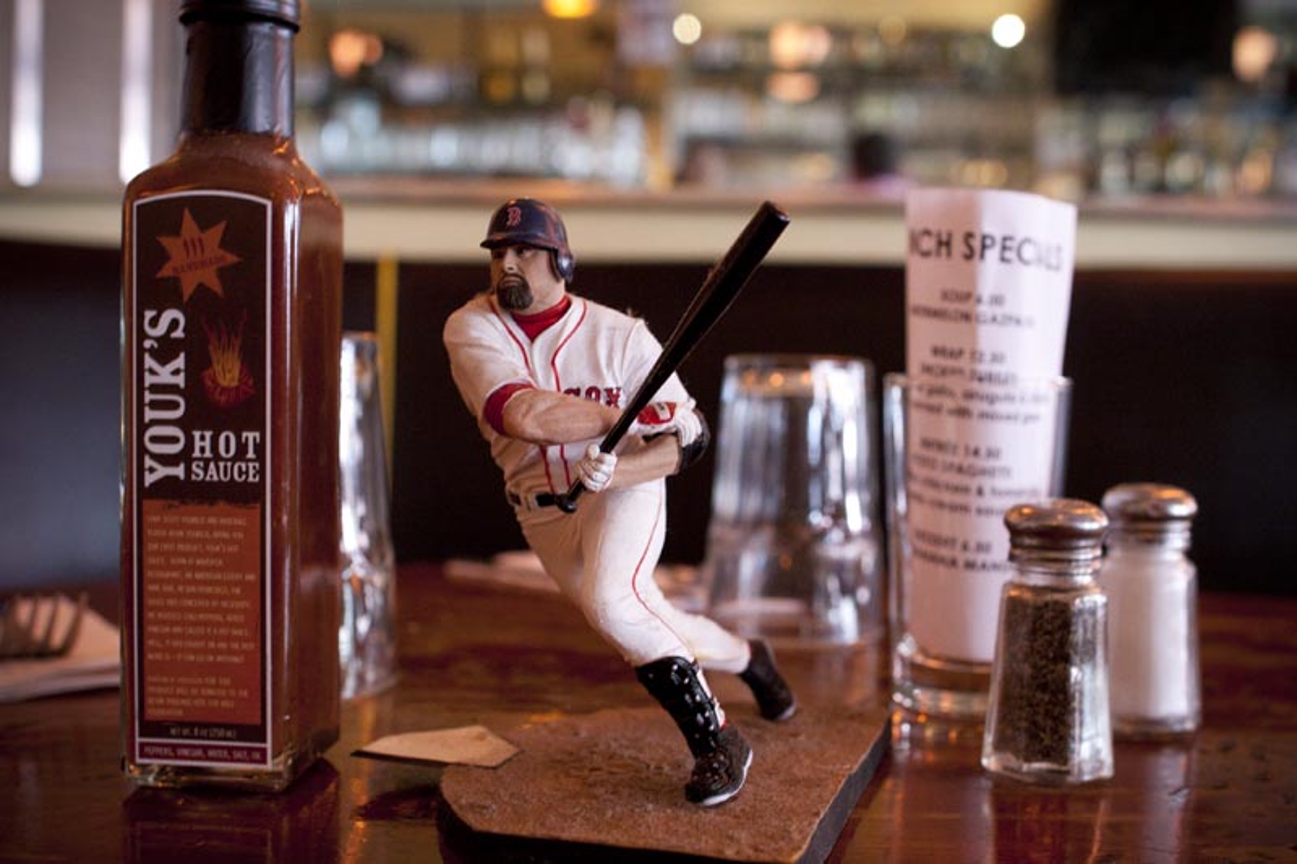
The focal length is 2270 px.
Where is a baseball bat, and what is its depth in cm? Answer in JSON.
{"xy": [696, 321], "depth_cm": 56.7}
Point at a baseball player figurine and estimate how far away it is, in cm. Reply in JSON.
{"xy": [555, 446], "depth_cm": 59.1}
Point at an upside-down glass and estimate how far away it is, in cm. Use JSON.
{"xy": [363, 524], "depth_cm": 80.3}
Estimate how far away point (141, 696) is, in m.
0.622
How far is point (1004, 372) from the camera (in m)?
0.742
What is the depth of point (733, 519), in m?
0.947
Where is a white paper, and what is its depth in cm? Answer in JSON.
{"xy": [978, 394], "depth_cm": 74.3}
